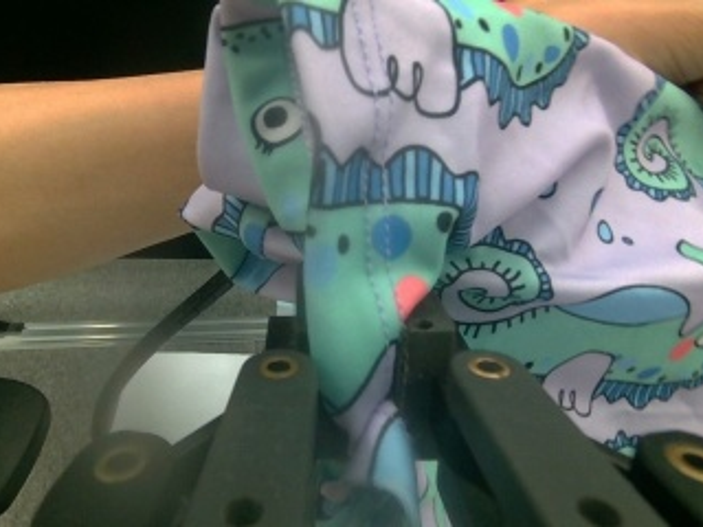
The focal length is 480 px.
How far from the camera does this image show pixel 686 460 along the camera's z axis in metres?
0.062

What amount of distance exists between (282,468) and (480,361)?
0.126 ft

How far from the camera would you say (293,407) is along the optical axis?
0.064 meters

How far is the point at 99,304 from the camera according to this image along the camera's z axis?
1.305 metres

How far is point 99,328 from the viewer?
123.4cm

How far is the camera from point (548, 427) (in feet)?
0.208

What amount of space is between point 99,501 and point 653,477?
2.50 inches

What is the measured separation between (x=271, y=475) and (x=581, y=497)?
33mm

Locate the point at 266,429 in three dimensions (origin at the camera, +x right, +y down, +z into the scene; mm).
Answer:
(-11, 21, 60)

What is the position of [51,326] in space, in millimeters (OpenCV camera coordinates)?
(-814, 170, 1222)

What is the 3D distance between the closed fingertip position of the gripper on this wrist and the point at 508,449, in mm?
59

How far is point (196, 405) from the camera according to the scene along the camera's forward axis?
0.342 m

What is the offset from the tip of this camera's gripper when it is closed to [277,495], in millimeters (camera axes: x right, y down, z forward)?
(-7, 16, -63)

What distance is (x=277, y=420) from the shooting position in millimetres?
62

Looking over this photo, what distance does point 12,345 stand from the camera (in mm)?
1156

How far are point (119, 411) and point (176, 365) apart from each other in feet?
0.177

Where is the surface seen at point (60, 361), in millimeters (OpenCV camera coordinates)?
(-731, 246, 1132)

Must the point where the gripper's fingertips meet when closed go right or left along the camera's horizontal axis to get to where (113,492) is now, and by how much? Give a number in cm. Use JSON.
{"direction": "left", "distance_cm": 2.6}

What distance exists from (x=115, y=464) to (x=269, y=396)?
0.021 meters

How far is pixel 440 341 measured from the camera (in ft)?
0.268
